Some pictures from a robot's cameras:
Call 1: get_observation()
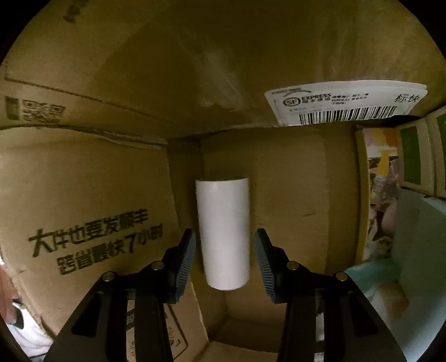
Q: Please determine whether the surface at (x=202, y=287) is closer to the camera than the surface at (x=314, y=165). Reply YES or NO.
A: NO
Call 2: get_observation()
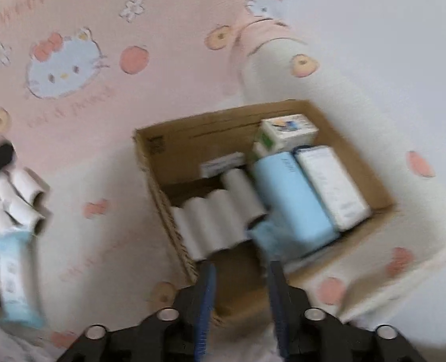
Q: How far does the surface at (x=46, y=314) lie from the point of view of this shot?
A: 10.4 inches
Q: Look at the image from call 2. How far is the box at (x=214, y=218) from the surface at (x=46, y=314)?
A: 12.8 inches
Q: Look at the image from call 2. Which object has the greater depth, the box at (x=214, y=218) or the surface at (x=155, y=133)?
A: the box at (x=214, y=218)
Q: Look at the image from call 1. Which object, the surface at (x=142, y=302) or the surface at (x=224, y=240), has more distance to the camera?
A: the surface at (x=224, y=240)
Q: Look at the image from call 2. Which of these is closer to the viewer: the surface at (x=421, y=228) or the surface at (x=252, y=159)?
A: the surface at (x=421, y=228)
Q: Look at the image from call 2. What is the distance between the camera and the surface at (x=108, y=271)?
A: 13.0 inches
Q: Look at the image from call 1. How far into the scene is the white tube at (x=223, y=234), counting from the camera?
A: 5.3 inches
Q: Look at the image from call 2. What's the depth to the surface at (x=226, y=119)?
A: 13.2 inches
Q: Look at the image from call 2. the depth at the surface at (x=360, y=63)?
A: 16.3 inches
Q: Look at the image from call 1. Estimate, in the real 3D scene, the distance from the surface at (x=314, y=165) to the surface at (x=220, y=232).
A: 3.8 inches
